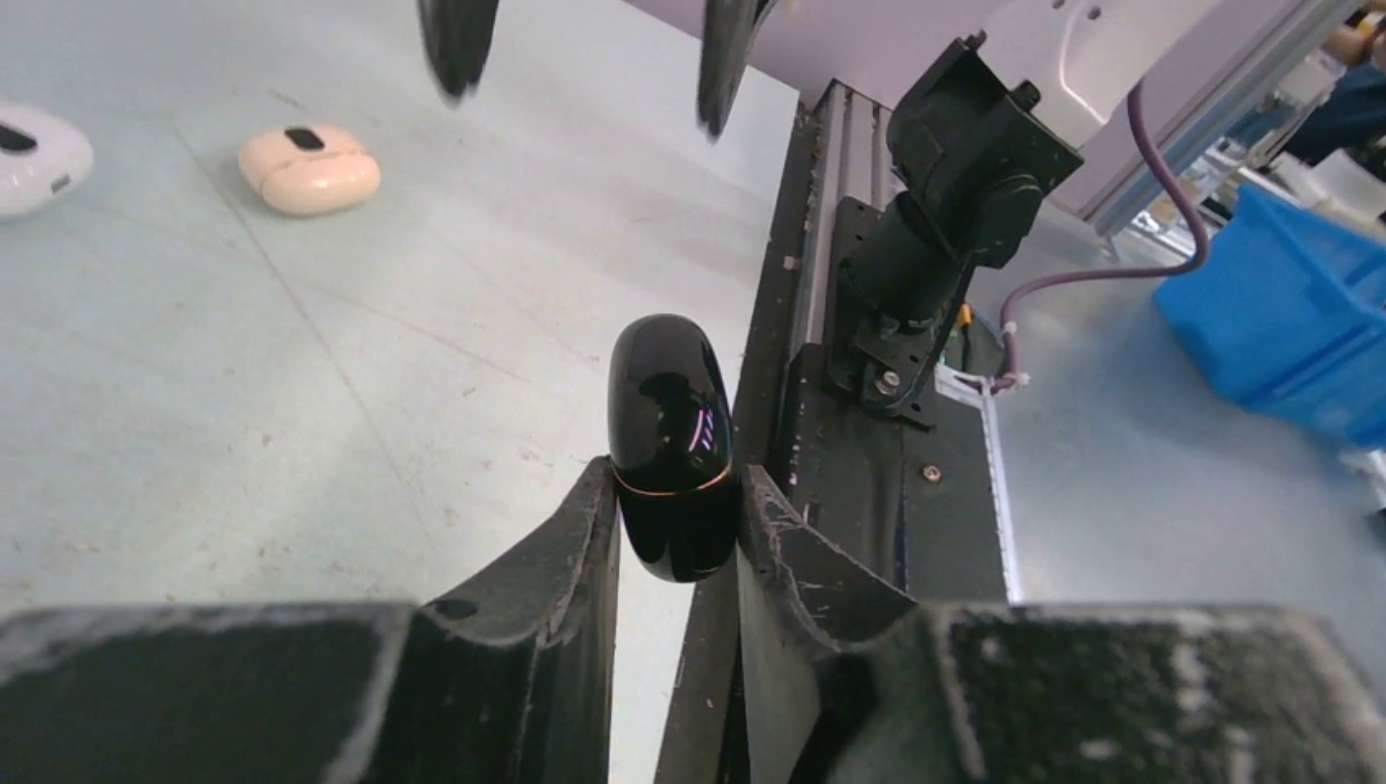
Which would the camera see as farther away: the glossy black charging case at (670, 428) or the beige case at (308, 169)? beige case
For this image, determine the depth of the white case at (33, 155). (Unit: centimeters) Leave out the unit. 25.7
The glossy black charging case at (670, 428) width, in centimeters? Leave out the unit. 2.2
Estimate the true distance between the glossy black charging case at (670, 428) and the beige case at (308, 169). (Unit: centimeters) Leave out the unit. 26.7
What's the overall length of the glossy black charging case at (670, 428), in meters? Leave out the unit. 0.054
